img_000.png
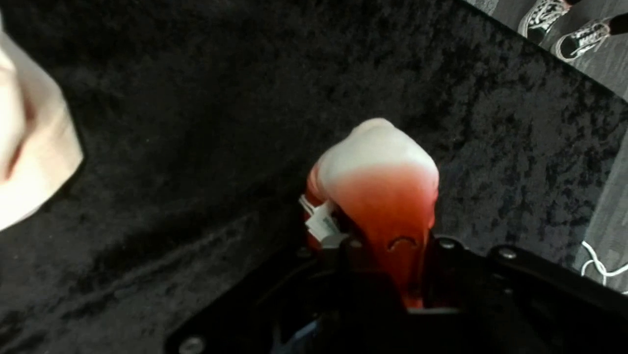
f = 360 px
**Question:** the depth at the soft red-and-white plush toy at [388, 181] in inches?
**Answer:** Approx. 5.4 inches.

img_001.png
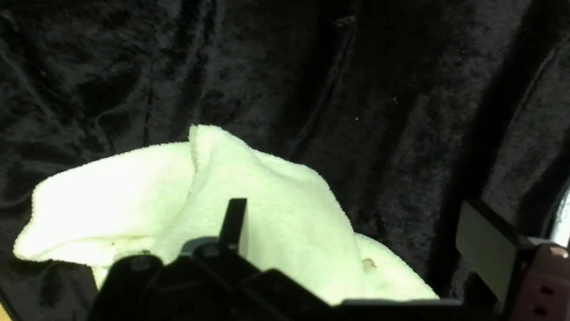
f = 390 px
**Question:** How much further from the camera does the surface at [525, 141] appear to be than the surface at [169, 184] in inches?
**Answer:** Approx. 3.0 inches.

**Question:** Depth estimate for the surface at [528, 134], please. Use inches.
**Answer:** Approx. 11.1 inches.

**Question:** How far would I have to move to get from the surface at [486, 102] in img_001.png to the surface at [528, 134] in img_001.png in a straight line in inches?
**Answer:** Approx. 1.6 inches.

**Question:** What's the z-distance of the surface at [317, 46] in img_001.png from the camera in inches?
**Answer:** Approx. 10.0 inches.

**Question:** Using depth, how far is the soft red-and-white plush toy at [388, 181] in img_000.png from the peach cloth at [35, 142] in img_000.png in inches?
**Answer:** Approx. 5.8 inches.

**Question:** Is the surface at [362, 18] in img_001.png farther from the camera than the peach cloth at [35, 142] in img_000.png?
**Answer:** Yes.

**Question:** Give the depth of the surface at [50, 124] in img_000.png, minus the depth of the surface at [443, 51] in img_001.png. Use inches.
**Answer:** -4.4 inches.

